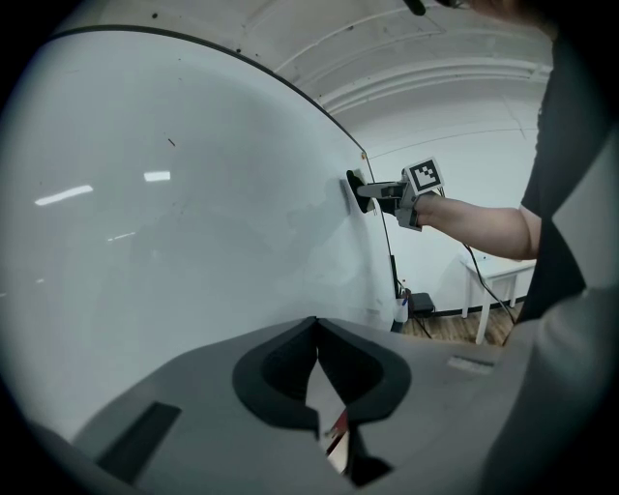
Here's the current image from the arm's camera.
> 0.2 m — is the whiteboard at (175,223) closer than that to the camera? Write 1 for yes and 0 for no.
1
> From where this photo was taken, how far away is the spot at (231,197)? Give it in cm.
14.0
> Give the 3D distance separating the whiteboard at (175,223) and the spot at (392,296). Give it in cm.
81.0
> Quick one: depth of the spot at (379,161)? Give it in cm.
161.8
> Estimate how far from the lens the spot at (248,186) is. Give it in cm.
15.7
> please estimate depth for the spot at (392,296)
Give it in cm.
65.6
